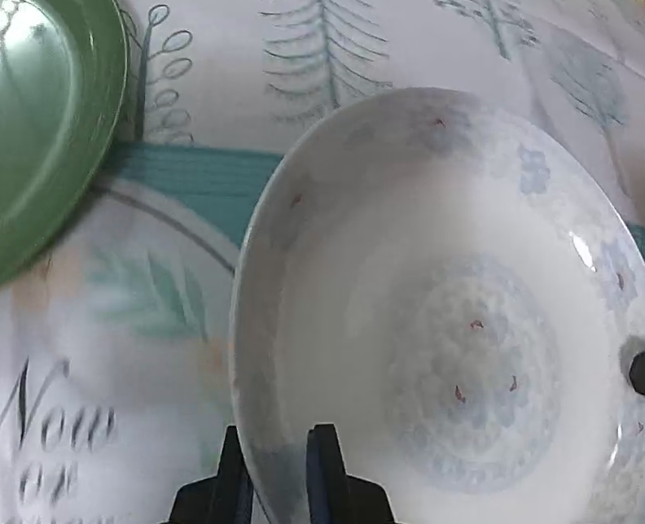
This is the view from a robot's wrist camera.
the spot at pixel (45, 372) camera distance: 5.4 in
measured depth of the spot at pixel (442, 62): 9.4 in
the spot at pixel (133, 11) depth value: 7.1 in
nearest pick (the spot at pixel (638, 106), the spot at pixel (103, 187)): the spot at pixel (103, 187)
the spot at pixel (637, 481) depth value: 6.0 in
viewer distance to the spot at pixel (237, 126): 7.2 in
